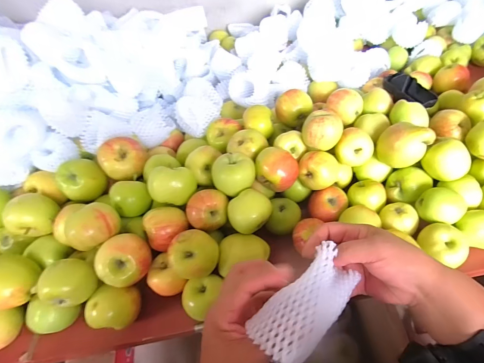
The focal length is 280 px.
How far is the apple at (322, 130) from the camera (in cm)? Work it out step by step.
Edges: (301, 130), (343, 130)
Actual size ≈ 6.4 cm
Size in pixels = 343 - 301 = 42 px
Depth = focal length · actual size / size in pixels = 280 · 6.4 / 42 = 42.7 cm
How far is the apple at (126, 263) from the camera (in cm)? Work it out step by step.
Edges: (93, 261), (151, 261)
Actual size ≈ 7.8 cm
Size in pixels = 151 - 93 = 58 px
Depth = focal length · actual size / size in pixels = 280 · 7.8 / 58 = 37.7 cm
